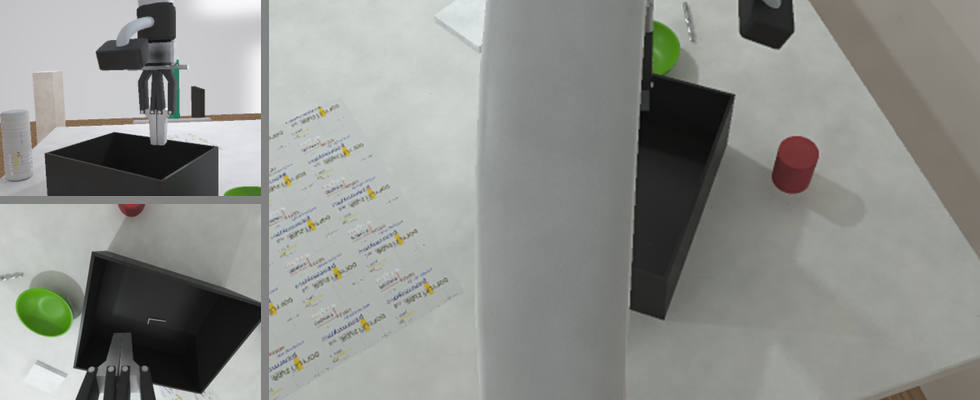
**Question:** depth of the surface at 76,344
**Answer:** That's 275 millimeters.

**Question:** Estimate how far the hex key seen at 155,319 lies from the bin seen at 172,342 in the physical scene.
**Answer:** approx 73 millimeters

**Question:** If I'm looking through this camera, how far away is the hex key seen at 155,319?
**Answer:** The depth is 243 millimeters.

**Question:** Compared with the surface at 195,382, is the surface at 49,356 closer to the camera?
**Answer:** No

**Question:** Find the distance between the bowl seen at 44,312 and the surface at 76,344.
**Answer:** It comes to 94 millimeters.

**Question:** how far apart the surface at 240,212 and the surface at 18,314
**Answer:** Best guess: 385 millimeters.

